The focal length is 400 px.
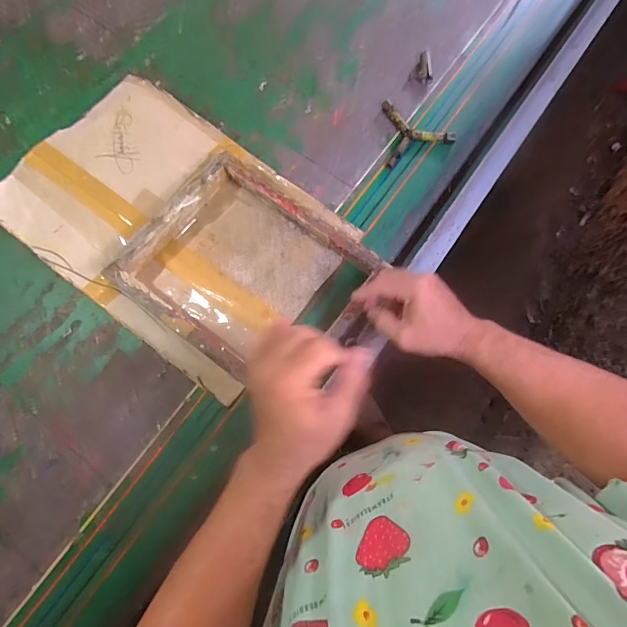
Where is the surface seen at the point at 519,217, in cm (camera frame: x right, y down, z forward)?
(89.1, -41.6, 172.0)

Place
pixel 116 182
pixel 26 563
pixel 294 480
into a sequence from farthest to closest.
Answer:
pixel 116 182
pixel 26 563
pixel 294 480

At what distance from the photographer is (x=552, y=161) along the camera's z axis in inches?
66.57

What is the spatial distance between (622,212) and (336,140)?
4.246 feet

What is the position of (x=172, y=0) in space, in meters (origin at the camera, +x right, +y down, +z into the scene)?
(-0.283, -0.627, 0.797)

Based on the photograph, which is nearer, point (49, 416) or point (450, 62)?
point (49, 416)

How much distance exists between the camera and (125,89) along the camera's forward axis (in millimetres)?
713

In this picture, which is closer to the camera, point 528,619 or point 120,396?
point 528,619

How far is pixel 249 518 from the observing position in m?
0.34

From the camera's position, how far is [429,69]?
73.6 centimetres

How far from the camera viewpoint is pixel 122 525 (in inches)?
20.83

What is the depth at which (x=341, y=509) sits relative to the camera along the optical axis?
1.162ft

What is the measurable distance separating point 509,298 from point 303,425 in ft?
5.38

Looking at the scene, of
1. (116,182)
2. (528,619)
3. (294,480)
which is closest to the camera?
(528,619)

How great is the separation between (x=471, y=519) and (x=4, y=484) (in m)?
0.59

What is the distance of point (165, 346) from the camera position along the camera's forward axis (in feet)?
1.92

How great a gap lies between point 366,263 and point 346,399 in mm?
284

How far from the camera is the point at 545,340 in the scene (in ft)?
4.47

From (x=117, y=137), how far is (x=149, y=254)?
0.23 metres

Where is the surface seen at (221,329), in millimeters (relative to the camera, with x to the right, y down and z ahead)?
(-137, 24, 590)

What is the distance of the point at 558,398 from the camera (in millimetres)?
386

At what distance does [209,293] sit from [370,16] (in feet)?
2.13
